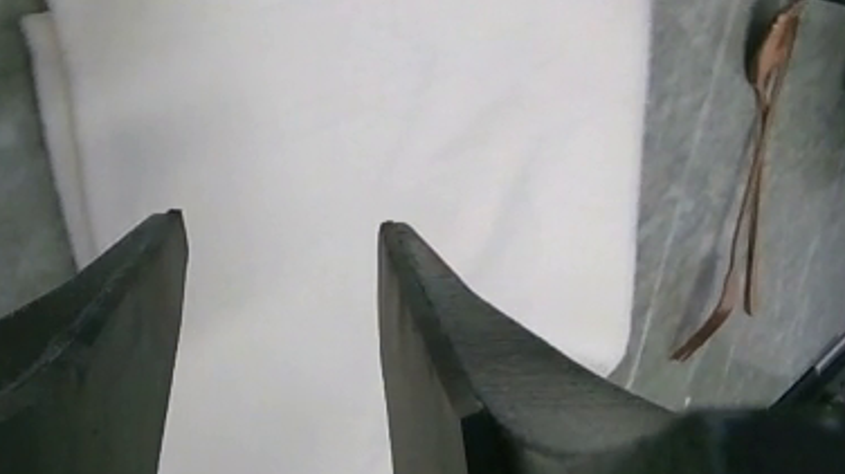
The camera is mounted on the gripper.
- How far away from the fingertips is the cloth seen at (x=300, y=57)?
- Something like 0.12 meters.
